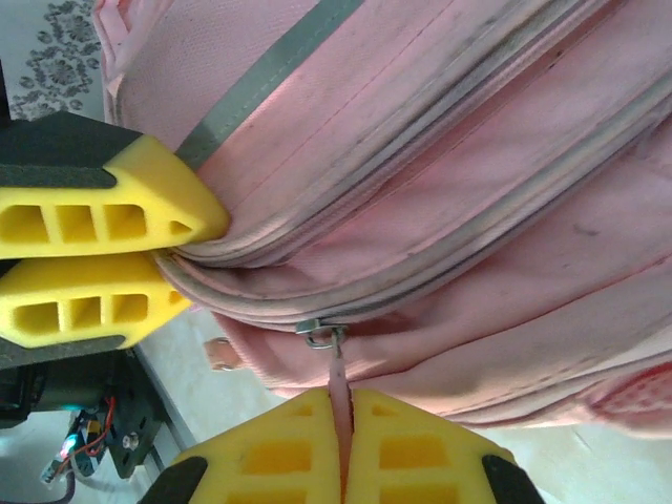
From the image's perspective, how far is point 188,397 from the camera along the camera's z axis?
314 mm

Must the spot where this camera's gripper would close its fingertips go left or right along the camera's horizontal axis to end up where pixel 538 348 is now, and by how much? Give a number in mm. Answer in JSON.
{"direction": "right", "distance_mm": 48}

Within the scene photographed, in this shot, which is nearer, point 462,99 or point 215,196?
point 462,99

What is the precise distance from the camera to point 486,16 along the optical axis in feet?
0.313

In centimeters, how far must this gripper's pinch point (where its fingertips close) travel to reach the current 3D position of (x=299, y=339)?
3.4

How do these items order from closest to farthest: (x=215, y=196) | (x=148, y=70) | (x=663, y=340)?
(x=663, y=340), (x=215, y=196), (x=148, y=70)

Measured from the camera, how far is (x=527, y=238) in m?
0.101

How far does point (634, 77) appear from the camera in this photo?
0.291ft

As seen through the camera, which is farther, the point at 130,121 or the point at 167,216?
the point at 130,121

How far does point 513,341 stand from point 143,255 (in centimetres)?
11.5

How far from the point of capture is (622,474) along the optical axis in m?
0.143

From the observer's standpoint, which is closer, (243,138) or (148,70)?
(243,138)

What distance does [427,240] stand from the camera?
10.0 cm

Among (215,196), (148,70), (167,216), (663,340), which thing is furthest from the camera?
(148,70)

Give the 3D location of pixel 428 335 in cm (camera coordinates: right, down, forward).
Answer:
(2.4, 2.1, 10.7)

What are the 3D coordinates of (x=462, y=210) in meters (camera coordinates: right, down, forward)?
(0.030, -0.011, 0.099)

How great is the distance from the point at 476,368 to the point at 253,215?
0.077m

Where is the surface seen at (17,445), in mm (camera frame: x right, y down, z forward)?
(-408, 242, 523)

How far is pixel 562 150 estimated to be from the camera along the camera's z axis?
3.63 inches

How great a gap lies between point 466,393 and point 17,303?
0.122 meters

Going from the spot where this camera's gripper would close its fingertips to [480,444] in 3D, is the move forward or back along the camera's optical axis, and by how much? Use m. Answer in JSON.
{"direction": "back", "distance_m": 0.026}

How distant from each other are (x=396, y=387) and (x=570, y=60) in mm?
92

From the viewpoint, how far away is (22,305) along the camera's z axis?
111 mm

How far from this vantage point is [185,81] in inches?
7.15

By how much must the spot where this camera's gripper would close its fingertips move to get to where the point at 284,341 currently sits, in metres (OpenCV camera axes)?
(-0.016, -0.010, 0.032)

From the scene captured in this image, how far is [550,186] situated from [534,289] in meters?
0.025

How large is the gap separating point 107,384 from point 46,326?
29.3 centimetres
